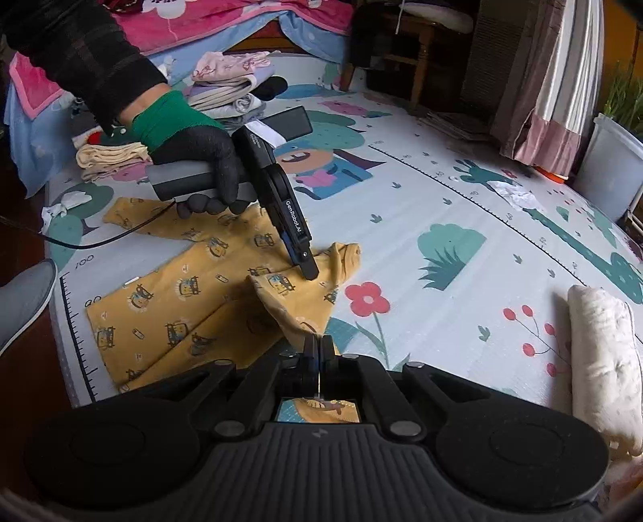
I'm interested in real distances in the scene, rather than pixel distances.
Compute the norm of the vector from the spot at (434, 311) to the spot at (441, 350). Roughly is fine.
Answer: 6 cm
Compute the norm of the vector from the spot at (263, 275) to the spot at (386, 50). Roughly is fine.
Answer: 118 cm
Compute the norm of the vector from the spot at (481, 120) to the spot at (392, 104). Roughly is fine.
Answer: 39 cm
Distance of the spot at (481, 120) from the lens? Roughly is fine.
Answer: 101 cm
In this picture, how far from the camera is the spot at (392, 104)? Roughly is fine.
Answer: 110 cm
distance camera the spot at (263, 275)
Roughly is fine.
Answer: 37 cm
